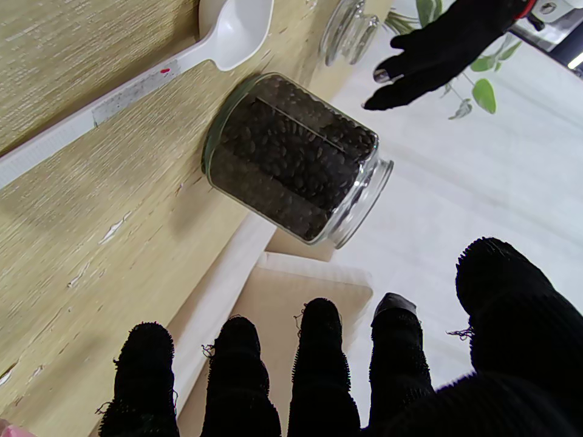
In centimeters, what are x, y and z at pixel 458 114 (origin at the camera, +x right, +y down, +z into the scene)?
(45.0, -28.0, 86.2)

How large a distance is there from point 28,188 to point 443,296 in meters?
0.64

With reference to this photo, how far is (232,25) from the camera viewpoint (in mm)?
177

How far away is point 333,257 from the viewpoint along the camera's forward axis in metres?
0.62

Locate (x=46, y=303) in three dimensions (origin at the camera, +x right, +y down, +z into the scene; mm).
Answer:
(-140, 49, 198)

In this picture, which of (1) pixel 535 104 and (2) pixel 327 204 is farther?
(1) pixel 535 104

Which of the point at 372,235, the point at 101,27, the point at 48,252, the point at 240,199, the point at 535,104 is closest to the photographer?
the point at 101,27

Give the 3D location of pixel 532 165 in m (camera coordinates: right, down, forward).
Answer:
(0.613, -0.135, 0.802)

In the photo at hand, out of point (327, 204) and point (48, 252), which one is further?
point (327, 204)

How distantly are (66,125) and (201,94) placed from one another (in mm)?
104

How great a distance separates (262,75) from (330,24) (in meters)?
0.17

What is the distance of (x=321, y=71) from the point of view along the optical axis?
513 millimetres

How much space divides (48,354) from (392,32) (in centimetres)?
105.6

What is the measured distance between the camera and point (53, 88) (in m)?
0.12

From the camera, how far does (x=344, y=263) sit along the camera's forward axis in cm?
62.0

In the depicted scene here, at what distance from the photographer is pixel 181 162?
0.25 metres

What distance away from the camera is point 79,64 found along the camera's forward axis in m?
0.13

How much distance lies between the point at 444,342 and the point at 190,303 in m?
0.45

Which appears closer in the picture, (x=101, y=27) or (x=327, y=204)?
(x=101, y=27)

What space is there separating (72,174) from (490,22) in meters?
0.37

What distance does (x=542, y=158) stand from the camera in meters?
0.82

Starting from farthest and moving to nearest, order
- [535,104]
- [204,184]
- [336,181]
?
[535,104] → [204,184] → [336,181]

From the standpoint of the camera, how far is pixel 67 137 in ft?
0.44
